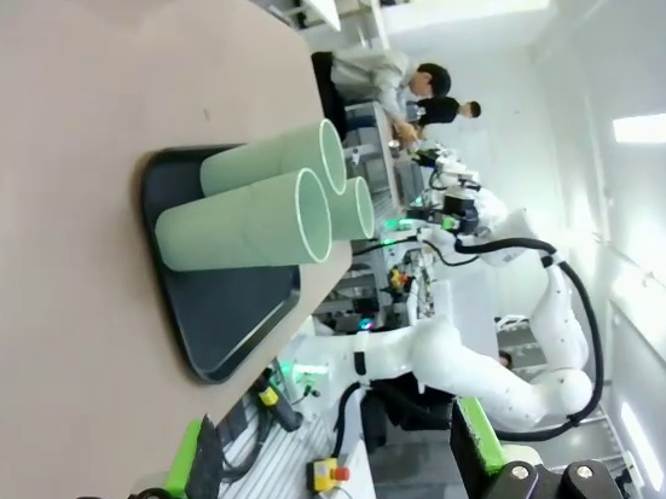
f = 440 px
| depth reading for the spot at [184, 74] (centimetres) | 49 |
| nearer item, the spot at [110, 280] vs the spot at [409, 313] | spot at [110, 280] |
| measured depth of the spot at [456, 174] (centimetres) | 103 |
